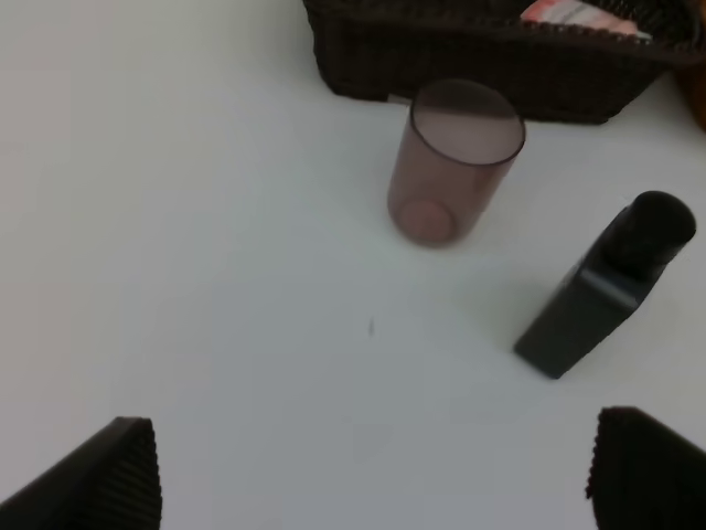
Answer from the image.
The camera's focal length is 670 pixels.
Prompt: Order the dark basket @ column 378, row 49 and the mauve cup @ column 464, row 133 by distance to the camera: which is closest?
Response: The mauve cup

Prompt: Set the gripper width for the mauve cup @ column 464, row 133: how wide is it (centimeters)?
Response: 6 cm

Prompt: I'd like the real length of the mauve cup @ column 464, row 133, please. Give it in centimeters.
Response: 11 cm

